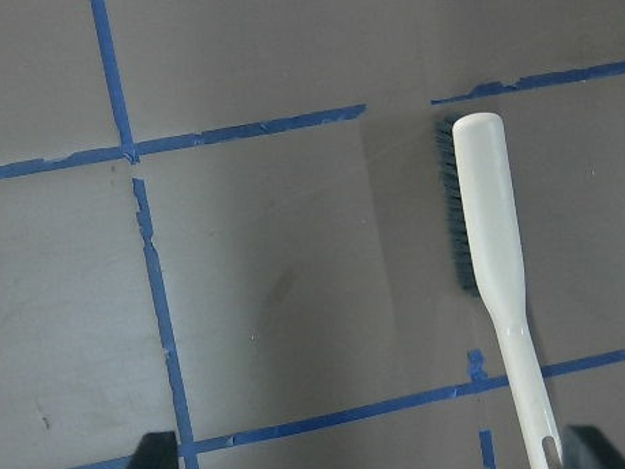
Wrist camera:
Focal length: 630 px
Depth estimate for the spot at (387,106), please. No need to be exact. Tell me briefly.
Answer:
49cm.
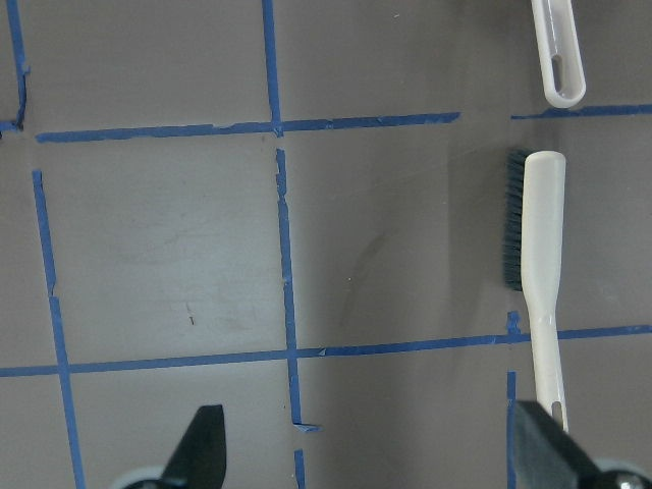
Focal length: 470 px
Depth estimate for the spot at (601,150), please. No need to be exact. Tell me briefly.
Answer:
49cm.
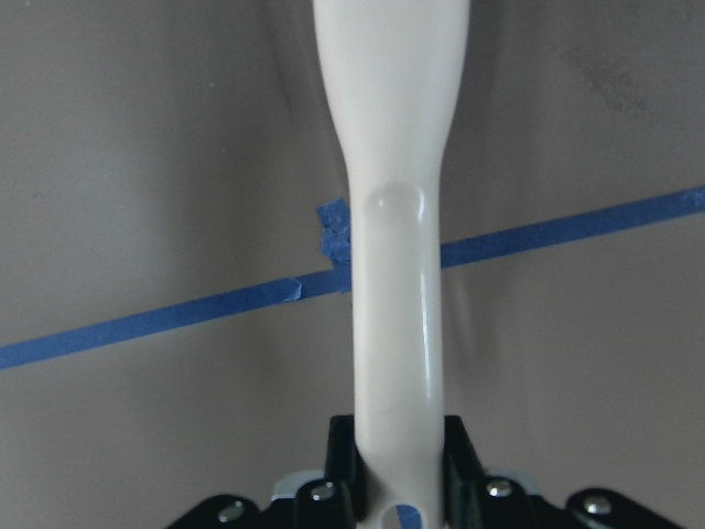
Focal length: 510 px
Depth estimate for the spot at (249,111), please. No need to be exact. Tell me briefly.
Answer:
18cm.
